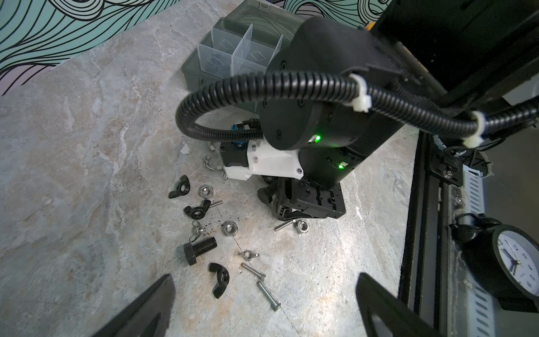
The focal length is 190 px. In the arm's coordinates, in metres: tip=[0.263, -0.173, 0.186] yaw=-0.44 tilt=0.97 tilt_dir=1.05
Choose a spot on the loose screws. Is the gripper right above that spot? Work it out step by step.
Loose screws: pixel (266, 294)
Where the gripper would land: (251, 279)
Offset right in the image ≈ 0.021 m
Offset up in the image ≈ -0.016 m
Image right, in the arm's axes = (cos(yaw), sin(yaw)) = (cos(-0.44), sin(-0.44)) = (0.905, -0.426)
Image up, in the arm's axes = (-sin(yaw), cos(yaw)) = (0.426, 0.905)
Move = offset right × image right + offset up × image up = 0.021 × (0.905, -0.426) + (-0.016) × (0.426, 0.905) = (0.012, -0.023) m
Goal = tip + move = (0.263, -0.173) + (0.012, -0.023) = (0.275, -0.196) m
Length of the move = √(0.012² + (-0.023)²) = 0.026 m
Lined up (within 0.02 m)? 0.026 ≥ 0.02, so no
